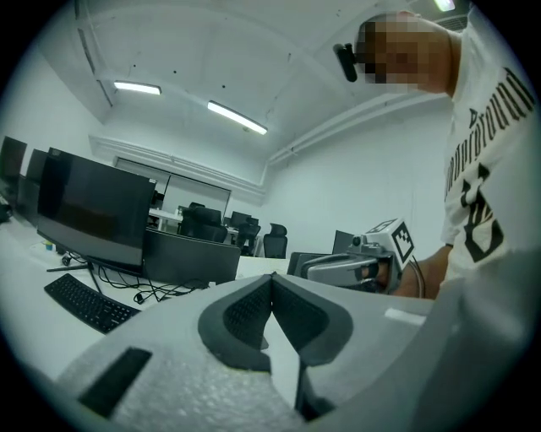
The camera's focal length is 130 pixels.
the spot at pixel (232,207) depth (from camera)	371.9 centimetres
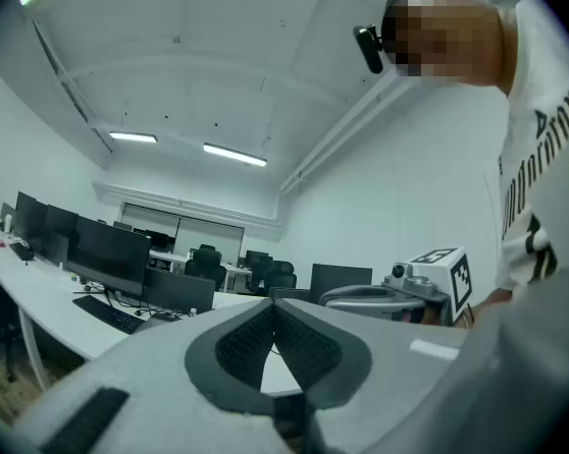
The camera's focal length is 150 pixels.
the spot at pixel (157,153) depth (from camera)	319.2 centimetres
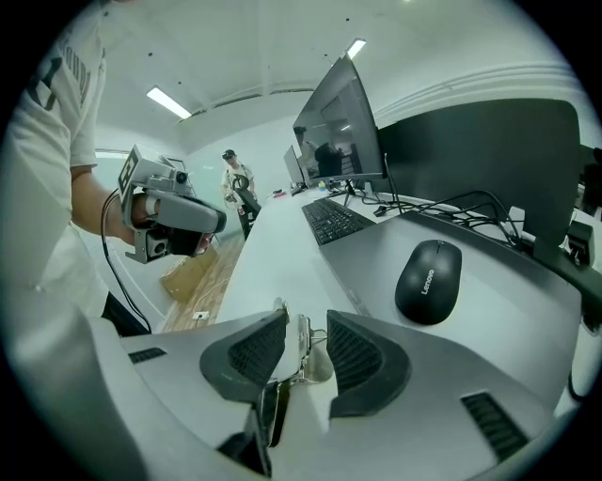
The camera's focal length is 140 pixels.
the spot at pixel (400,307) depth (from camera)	11.7 centimetres
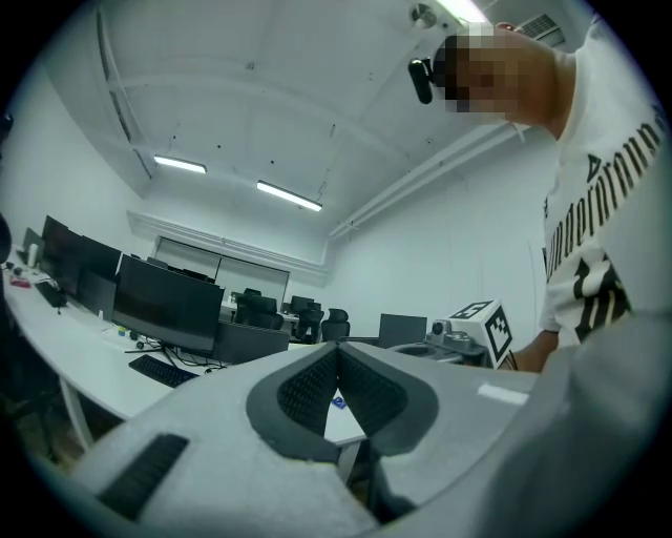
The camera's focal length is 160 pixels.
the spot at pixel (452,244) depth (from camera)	157.6 centimetres
